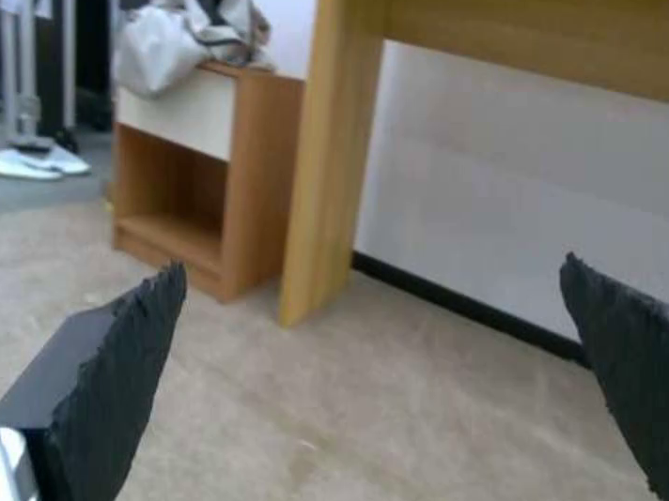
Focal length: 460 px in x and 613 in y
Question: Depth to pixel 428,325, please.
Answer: It's 135.9cm away.

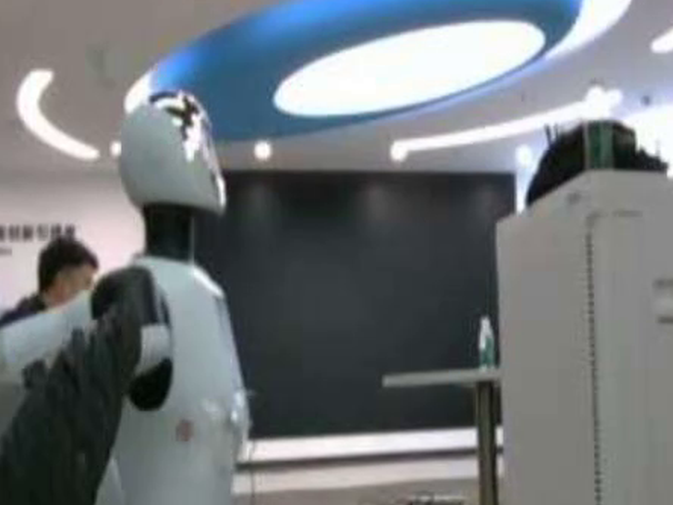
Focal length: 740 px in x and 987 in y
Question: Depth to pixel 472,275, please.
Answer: It's 603.8cm away.

